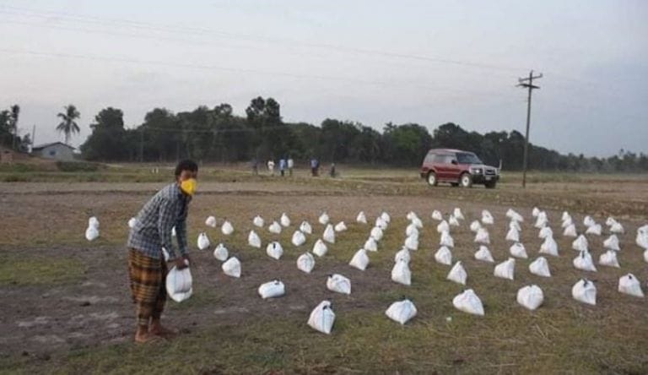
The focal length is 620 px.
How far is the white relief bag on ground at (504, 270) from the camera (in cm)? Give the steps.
Edges: (510, 257), (509, 280)
Physical span ≈ 31.1 cm
Span in pixels = sqrt((510 - 509)^2 + (280 - 257)^2) = 23 px
Depth = focal length * physical span / span in pixels = 620 * 31.1 / 23 = 838.3 cm
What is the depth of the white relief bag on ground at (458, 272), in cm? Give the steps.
Edges: (461, 261), (453, 282)
Physical span ≈ 28.6 cm
Span in pixels = sqrt((461 - 453)^2 + (282 - 261)^2) = 22 px
Depth = focal length * physical span / span in pixels = 620 * 28.6 / 22 = 806.0 cm
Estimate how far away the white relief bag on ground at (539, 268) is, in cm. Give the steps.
Edges: (528, 267), (549, 267)
Physical span ≈ 29.9 cm
Span in pixels = 549 - 528 = 21 px
Depth = focal length * physical span / span in pixels = 620 * 29.9 / 21 = 882.8 cm
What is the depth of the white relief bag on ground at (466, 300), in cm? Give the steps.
Edges: (452, 303), (482, 303)
Physical span ≈ 32.4 cm
Span in pixels = 482 - 452 = 30 px
Depth = focal length * physical span / span in pixels = 620 * 32.4 / 30 = 669.6 cm
